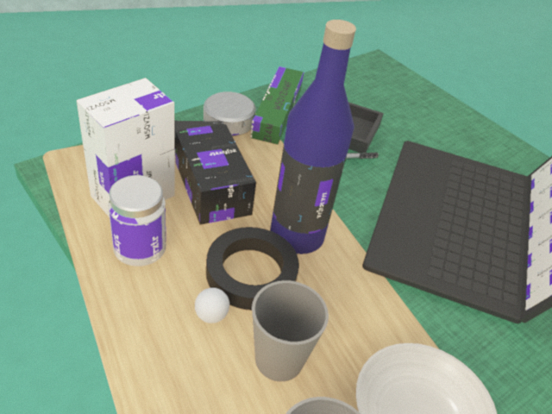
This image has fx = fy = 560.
Please tell me whether the ball at x=211, y=305 or the can at x=230, y=111 is farther from the camera. Answer in a sentence.
Between the ball at x=211, y=305 and the can at x=230, y=111, the object deeper in the scene is the can.
how far is it the ball at x=211, y=305 to the point at x=169, y=166
No need to be exact. Answer in a sentence.
Measured in 3D, the distance from the ball at x=211, y=305 to the point at x=169, y=166 is 219 millimetres.
Distance of the point at x=442, y=258 from camera < 400 millimetres?
No
The bottle at x=316, y=147 and the point at x=169, y=166: which one is nearer to the camera? Answer in a sentence.
Comparing the bottle at x=316, y=147 and the point at x=169, y=166, the smaller distance from the camera belongs to the bottle at x=316, y=147.
quick q: the point at x=373, y=406 farther from cam than the point at x=389, y=77?
No
Report the depth value at the point at x=168, y=67. No need to be exact. Answer in a sentence.
Seen from the camera, the point at x=168, y=67 lies at a depth of 2822 millimetres.
